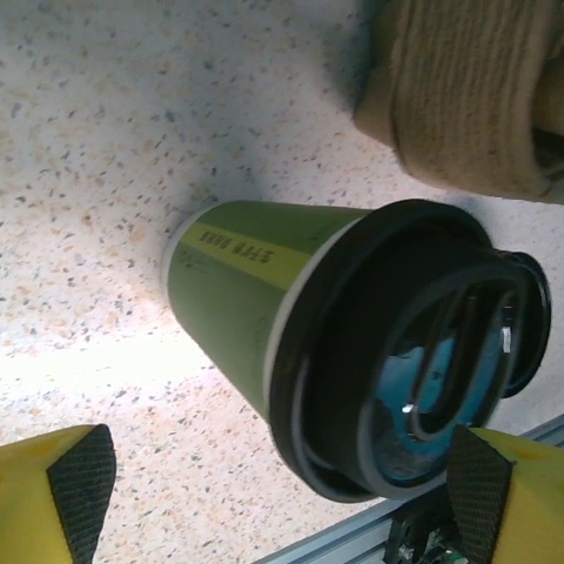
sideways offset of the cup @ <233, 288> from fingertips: Left 1.4 centimetres
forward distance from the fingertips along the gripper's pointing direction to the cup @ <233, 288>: 5.3 centimetres
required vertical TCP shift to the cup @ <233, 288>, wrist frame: Up 0.9 centimetres
